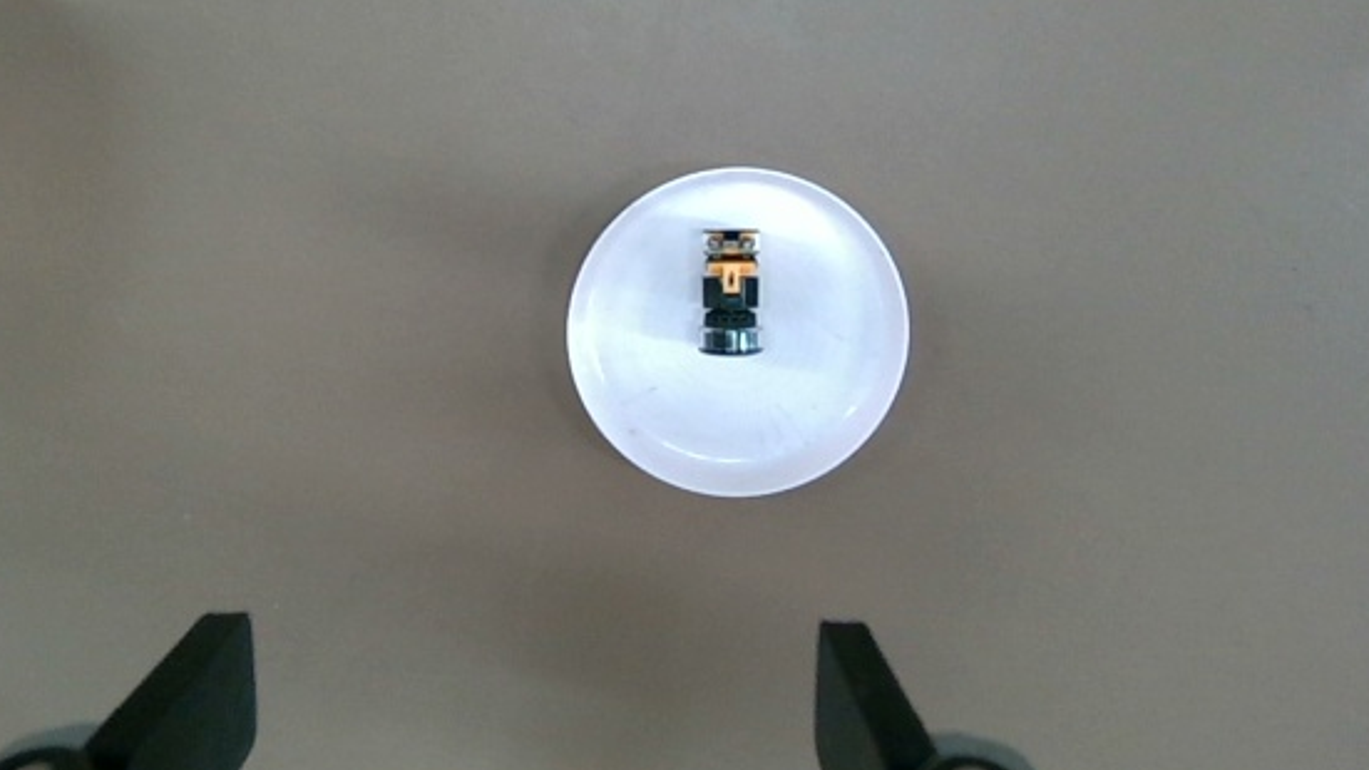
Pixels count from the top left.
Range to the small white plate located at 714,425 (cm)?
55.3 centimeters from the camera.
For a two-finger grasp, how wide is the small white plate located at 714,425 (cm)?
I'd put it at 18.7 centimeters.
